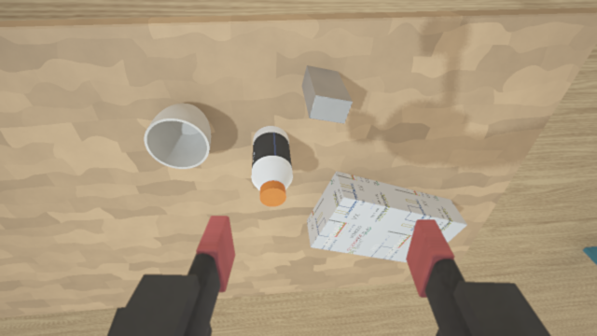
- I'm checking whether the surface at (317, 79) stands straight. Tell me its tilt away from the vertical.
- About 0°
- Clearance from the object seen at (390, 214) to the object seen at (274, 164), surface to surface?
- About 9 cm
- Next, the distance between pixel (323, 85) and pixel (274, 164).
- About 10 cm
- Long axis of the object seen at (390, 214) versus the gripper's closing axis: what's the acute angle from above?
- About 22°
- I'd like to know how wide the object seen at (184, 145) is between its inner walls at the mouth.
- About 7 cm
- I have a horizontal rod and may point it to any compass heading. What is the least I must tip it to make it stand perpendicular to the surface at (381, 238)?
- About 90°
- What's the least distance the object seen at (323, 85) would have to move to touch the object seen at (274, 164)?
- About 7 cm
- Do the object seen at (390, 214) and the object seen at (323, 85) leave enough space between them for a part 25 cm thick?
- No
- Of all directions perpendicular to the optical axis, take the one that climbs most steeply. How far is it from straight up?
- About 50°
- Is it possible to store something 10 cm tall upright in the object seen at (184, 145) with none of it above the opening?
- No
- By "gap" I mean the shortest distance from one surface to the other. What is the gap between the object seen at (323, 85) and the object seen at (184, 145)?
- About 12 cm
